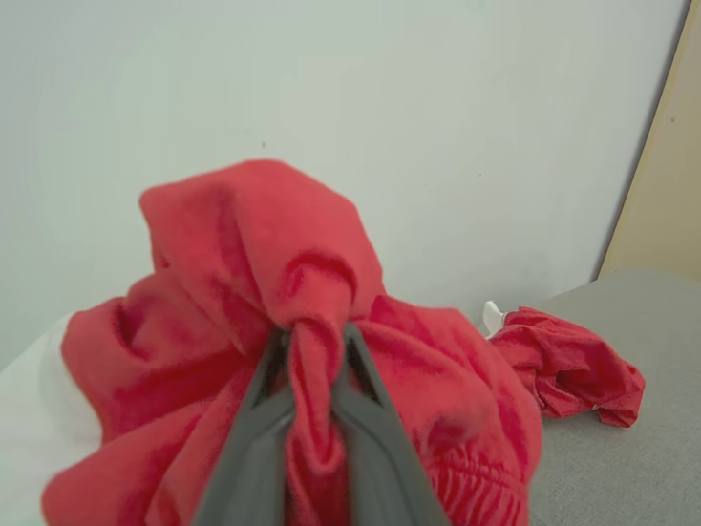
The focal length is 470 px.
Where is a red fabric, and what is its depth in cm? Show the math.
Location: (582, 380)
Edges: (502, 327), (635, 420)
Apparent span = sqrt((635 - 502)^2 + (420 - 327)^2) = 162 px
Physical span ≈ 17.7 cm
Depth = focal length * physical span / apparent span = 470 * 17.7 / 162 = 51.4 cm
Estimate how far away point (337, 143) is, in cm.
73.4
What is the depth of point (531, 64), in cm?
97.5
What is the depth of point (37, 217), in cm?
51.2
